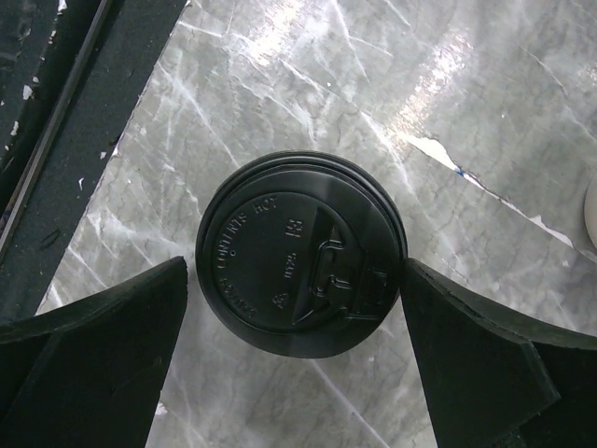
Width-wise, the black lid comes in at 8.1 centimeters.
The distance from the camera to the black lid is 14.0 centimeters.
